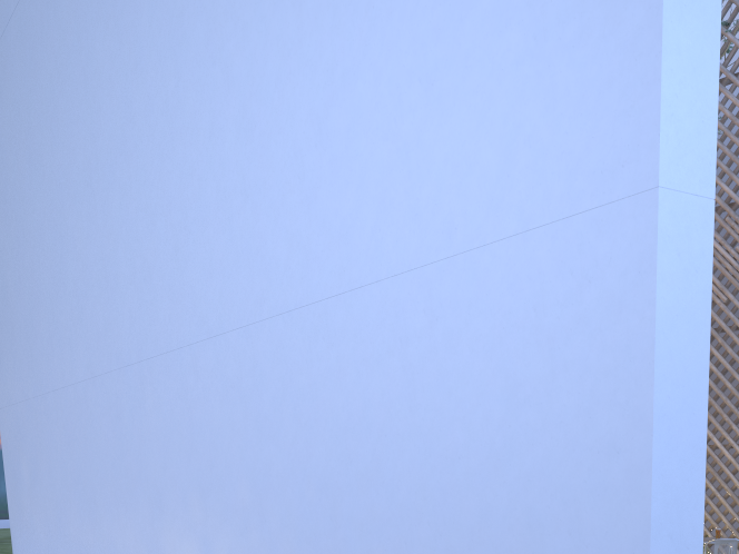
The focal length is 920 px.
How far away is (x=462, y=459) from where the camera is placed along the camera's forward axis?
2701 millimetres

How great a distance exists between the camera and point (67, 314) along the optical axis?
6465 millimetres

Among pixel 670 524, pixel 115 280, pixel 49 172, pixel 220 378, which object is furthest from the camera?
pixel 49 172

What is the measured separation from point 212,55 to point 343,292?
148 centimetres

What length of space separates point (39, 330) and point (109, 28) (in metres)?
2.43

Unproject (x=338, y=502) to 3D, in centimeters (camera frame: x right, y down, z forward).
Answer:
(-12, 77, 331)

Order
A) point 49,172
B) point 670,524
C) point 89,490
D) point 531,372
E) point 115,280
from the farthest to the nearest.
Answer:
point 49,172 > point 89,490 > point 115,280 > point 531,372 > point 670,524

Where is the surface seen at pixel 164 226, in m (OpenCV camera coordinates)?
(-0.98, -0.21, 4.90)

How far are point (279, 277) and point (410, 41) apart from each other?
41.2 inches

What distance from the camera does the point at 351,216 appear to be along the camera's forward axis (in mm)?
3358

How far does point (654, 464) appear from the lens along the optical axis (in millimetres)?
2088

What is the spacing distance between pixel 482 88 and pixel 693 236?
2.61ft

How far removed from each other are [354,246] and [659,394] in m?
1.44

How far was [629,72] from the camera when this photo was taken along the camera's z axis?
2.33 meters

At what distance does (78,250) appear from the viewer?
244 inches

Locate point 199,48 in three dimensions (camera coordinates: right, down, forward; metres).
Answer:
(-0.70, -0.88, 4.54)

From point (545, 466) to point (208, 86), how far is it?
2.63 meters

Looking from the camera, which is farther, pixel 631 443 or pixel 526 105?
pixel 526 105

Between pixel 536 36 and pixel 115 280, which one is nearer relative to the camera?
pixel 536 36

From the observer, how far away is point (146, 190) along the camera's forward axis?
512cm

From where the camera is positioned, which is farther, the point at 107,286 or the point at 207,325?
the point at 107,286

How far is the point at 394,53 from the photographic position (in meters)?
3.19

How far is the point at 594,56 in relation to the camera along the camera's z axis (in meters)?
2.43
